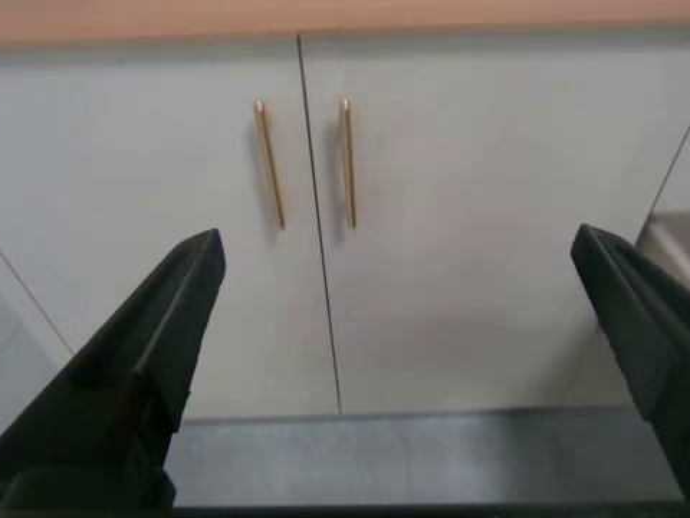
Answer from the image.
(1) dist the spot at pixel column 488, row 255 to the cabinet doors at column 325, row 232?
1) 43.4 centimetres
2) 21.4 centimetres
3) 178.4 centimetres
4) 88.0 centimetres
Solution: 2) 21.4 centimetres
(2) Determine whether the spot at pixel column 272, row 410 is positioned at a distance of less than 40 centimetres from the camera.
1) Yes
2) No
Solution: 2) No
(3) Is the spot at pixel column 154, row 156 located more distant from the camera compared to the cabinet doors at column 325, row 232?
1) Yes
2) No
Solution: 2) No
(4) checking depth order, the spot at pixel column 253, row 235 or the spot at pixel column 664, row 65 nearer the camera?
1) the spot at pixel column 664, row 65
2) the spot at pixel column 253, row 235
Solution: 1) the spot at pixel column 664, row 65
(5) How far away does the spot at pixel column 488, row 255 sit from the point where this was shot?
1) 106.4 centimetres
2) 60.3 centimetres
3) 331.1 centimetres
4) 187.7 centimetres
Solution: 2) 60.3 centimetres
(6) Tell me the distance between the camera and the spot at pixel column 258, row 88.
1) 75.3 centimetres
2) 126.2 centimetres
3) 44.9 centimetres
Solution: 3) 44.9 centimetres
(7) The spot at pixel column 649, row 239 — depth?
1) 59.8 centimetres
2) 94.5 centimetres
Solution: 1) 59.8 centimetres
